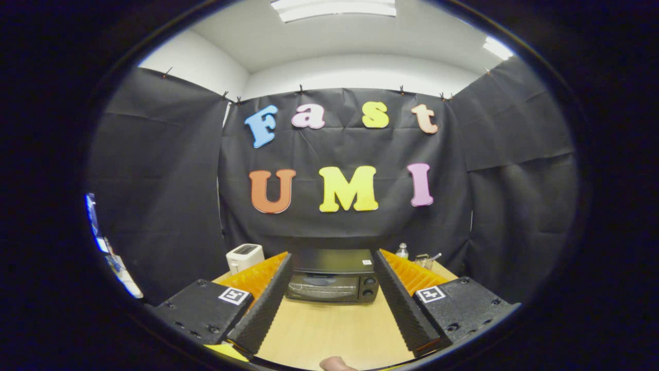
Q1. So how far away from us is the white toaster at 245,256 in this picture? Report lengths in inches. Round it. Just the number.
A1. 24

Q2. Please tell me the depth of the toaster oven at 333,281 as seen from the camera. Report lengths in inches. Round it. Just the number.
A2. 18

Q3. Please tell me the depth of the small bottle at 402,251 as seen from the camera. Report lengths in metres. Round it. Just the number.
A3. 0.65

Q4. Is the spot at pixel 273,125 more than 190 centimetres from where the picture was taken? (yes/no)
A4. No.

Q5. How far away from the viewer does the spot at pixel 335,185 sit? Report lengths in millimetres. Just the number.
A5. 991

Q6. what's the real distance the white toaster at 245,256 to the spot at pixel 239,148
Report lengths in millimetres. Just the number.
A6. 841

